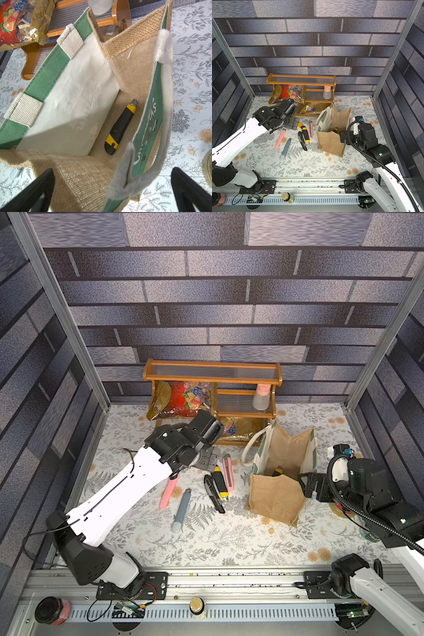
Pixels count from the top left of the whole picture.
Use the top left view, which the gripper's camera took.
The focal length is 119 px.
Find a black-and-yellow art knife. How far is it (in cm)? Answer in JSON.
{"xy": [120, 126], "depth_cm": 34.3}
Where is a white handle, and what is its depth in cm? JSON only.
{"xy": [125, 174], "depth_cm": 9.1}
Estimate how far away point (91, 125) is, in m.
0.312
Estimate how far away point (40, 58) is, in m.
0.607
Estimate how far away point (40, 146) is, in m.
0.204
